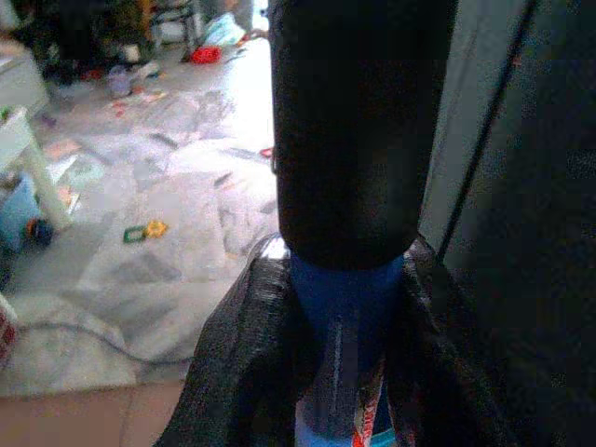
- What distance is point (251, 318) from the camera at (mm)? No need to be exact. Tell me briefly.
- The range from the camera to point (251, 318) is 63 millimetres.
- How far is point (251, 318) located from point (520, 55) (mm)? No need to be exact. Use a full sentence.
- A straight line from point (251, 318) to point (520, 55) would be 611 millimetres long.
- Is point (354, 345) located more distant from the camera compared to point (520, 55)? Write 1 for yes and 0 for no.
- 0
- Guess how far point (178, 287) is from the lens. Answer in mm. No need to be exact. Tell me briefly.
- In camera coordinates, point (178, 287) has a depth of 1076 millimetres.
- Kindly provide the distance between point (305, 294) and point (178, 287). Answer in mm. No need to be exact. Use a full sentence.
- The direct distance between point (305, 294) and point (178, 287) works out to 1081 millimetres.
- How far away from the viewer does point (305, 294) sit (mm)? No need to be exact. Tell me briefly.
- Point (305, 294) has a depth from the camera of 68 millimetres.
